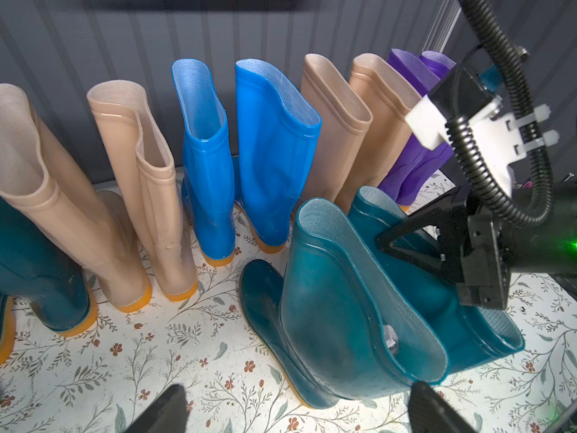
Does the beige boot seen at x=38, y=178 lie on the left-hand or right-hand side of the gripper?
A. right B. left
B
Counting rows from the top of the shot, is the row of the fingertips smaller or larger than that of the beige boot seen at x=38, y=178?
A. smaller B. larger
B
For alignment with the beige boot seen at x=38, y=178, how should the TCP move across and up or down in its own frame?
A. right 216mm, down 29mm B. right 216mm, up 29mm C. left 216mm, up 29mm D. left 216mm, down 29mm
C
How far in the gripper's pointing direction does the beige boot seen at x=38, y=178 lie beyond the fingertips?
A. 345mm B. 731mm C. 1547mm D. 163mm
D
